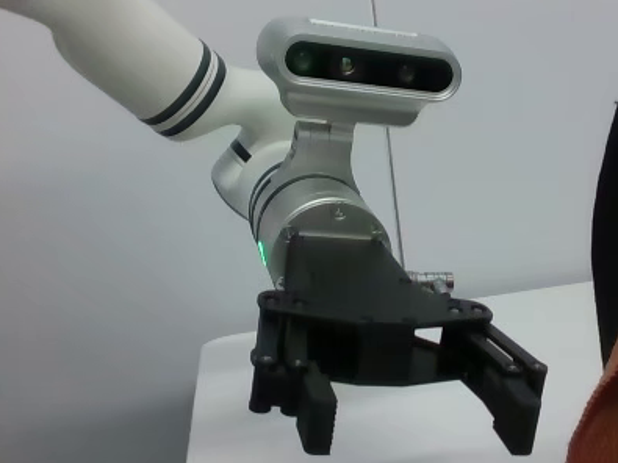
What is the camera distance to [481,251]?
0.885m

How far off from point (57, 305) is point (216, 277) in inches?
5.58

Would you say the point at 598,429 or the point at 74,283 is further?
the point at 74,283

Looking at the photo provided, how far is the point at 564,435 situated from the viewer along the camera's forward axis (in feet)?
1.876

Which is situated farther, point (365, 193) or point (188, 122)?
point (365, 193)

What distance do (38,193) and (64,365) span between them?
0.157m

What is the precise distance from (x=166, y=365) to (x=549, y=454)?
1.400 ft

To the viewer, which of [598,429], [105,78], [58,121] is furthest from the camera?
[58,121]

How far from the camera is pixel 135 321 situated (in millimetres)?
872

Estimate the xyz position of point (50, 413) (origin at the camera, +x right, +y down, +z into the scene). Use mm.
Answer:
(-231, 164, 882)

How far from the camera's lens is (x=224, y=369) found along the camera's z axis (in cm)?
78.7

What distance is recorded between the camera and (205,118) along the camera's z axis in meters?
0.570

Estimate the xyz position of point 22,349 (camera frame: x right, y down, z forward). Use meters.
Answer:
(-0.254, 0.105, 0.872)

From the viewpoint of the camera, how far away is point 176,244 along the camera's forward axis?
863mm

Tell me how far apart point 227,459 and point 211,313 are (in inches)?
11.02

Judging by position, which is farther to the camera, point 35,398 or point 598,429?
point 35,398

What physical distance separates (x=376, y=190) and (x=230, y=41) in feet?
0.610

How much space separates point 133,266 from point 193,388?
12.6 centimetres

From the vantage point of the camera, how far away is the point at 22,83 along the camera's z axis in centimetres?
83.4

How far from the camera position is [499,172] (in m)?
0.873

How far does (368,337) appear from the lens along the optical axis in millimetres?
405

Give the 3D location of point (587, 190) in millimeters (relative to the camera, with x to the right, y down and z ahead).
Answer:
(264, -39, 884)

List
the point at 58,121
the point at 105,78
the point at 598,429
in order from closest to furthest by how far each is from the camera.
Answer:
the point at 598,429, the point at 105,78, the point at 58,121
